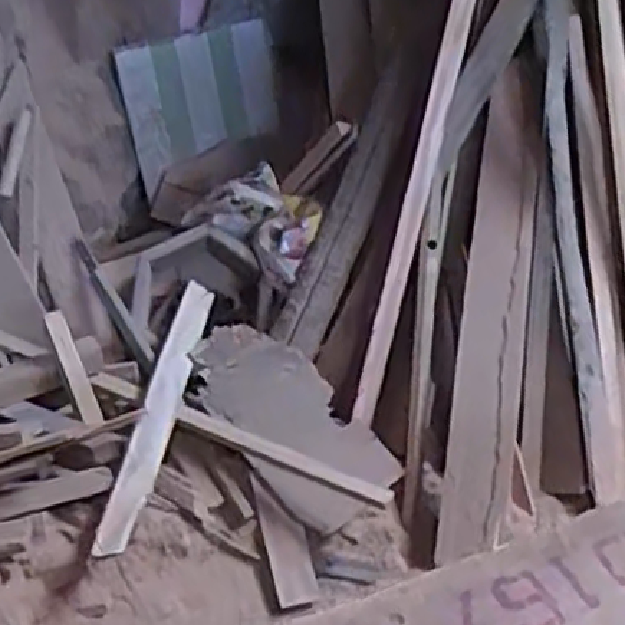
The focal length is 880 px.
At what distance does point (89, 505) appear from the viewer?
1.45 meters

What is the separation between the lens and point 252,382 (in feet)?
5.52

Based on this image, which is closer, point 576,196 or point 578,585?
point 578,585

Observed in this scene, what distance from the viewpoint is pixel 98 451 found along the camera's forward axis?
1446 mm

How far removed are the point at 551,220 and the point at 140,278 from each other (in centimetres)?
84.3

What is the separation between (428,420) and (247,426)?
34.1 cm

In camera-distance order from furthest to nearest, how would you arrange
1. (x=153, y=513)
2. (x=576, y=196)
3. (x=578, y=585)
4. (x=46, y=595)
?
(x=576, y=196) → (x=153, y=513) → (x=46, y=595) → (x=578, y=585)

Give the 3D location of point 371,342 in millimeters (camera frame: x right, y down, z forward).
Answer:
(110, 57, 1670)

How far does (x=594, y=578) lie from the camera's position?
0.67 metres

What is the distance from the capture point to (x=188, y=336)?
166.8 cm

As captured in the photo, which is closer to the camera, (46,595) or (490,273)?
(46,595)

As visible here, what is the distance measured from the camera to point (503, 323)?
1639mm

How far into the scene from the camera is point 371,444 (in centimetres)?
164.8

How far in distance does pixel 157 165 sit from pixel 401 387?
37.57 inches

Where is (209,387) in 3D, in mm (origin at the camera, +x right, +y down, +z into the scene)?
(-199, 143, 1677)

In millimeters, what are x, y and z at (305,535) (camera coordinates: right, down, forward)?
(-14, 397, 1573)

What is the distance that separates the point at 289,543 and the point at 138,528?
0.27 m

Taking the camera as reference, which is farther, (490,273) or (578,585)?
(490,273)

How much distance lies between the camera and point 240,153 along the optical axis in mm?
2200

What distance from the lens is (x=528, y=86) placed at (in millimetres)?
1678

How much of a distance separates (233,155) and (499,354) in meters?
0.90

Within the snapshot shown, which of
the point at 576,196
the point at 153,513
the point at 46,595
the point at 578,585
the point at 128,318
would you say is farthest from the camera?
the point at 128,318

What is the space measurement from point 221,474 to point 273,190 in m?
0.63
